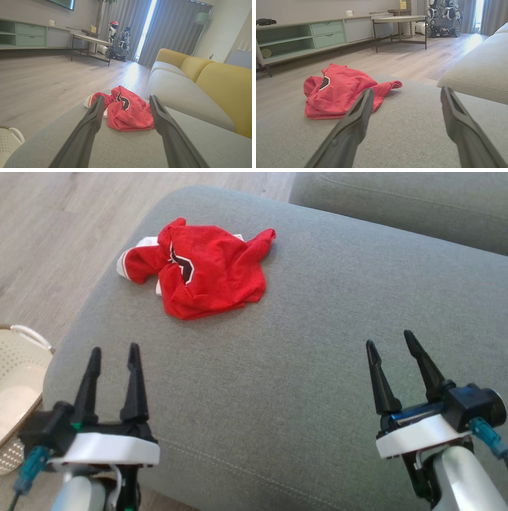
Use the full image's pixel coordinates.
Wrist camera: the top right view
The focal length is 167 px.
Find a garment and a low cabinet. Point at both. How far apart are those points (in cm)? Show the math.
Garment: at (340, 90), depth: about 36.7 cm
Low cabinet: at (306, 35), depth: about 195.5 cm
Gap in the image plane: about 115.6 cm
Depth gap = 195.5 - 36.7 = 158.8 cm
Distance = sqrt(gap in the image plane^2 + depth gap^2) = sqrt(115.6^2 + 158.8^2) = 196.4 cm
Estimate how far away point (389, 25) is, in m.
2.831
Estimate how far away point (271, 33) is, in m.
1.732
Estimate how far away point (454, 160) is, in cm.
23.2
